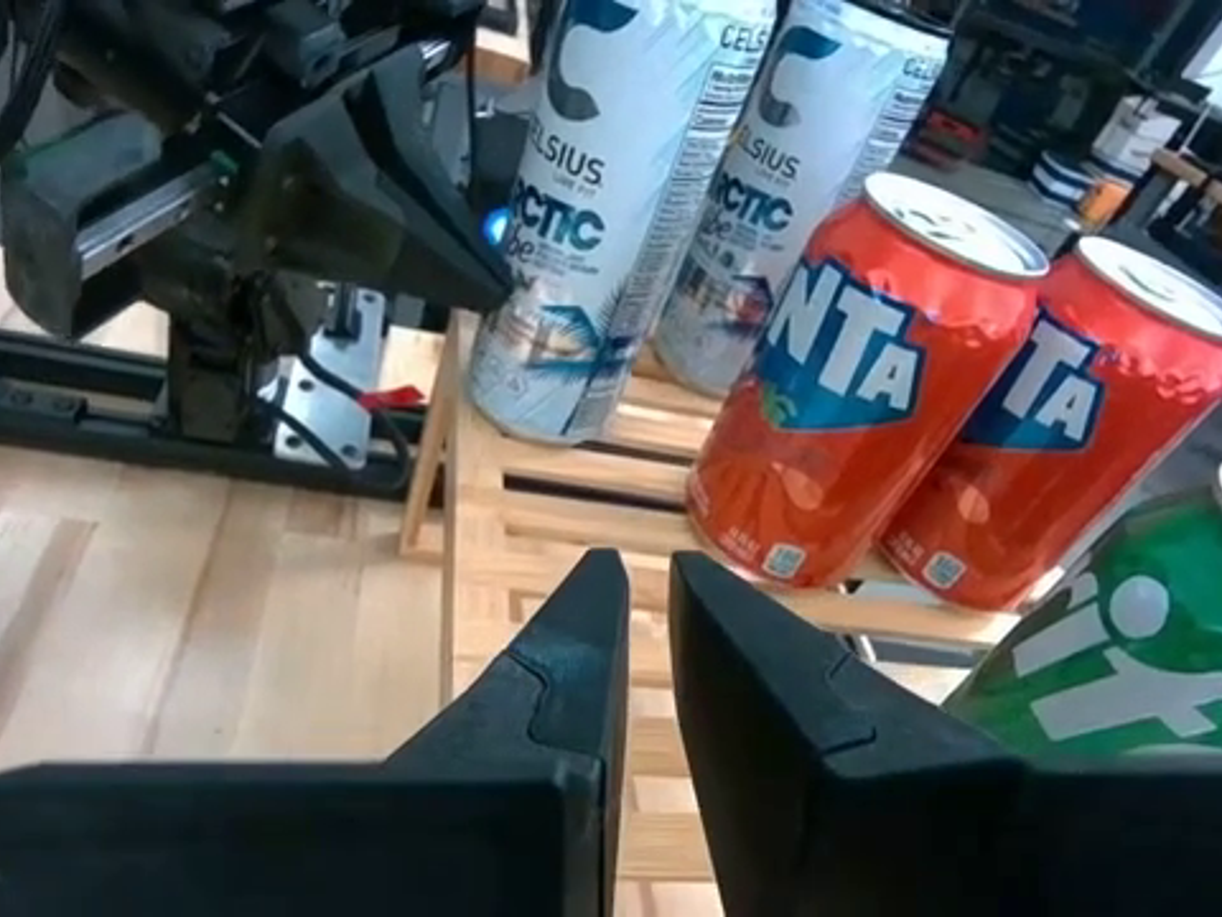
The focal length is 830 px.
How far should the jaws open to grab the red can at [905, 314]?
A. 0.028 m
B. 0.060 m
B. 0.060 m
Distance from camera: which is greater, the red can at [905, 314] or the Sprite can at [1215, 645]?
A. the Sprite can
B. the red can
B. the red can
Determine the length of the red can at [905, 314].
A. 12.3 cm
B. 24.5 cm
A. 12.3 cm
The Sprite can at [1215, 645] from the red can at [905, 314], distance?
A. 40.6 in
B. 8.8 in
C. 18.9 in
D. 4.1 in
D. 4.1 in
